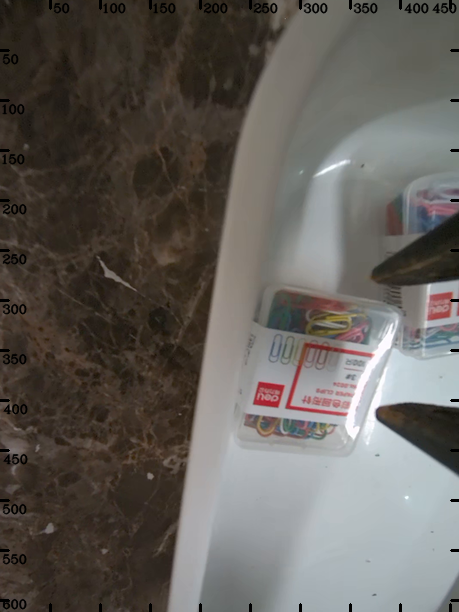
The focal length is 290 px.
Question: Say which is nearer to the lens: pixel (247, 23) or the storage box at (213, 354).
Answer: The storage box at (213, 354)

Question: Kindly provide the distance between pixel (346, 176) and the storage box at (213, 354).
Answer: Approximately 10.3 centimetres

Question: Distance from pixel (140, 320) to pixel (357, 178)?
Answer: Approximately 10.2 centimetres

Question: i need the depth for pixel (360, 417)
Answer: Approximately 11.9 centimetres

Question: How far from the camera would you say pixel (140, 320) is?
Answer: Approximately 12.5 centimetres

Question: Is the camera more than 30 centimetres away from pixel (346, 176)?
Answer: No

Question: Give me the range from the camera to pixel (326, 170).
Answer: Approximately 12.4 centimetres

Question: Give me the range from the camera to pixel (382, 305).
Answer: Approximately 11.5 centimetres

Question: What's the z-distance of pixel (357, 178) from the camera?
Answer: Approximately 12.6 centimetres

